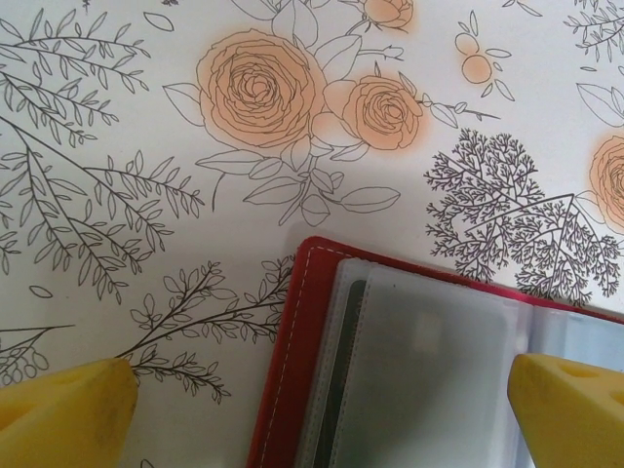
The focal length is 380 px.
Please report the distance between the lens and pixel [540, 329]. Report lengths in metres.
About 0.131 metres.
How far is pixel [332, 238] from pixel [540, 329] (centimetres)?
About 8.0 centimetres.
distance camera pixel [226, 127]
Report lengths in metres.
About 0.115 metres.
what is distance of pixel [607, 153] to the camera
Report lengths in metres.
About 0.149 metres.
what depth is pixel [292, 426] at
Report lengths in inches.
About 4.3 inches.
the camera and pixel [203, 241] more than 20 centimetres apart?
No.
